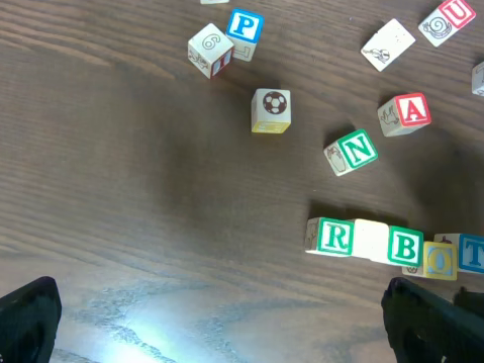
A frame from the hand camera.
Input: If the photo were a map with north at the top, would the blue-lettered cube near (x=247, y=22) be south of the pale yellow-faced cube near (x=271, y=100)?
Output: no
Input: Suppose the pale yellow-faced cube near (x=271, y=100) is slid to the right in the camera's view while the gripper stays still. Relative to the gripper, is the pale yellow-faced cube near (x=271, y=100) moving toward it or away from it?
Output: away from it
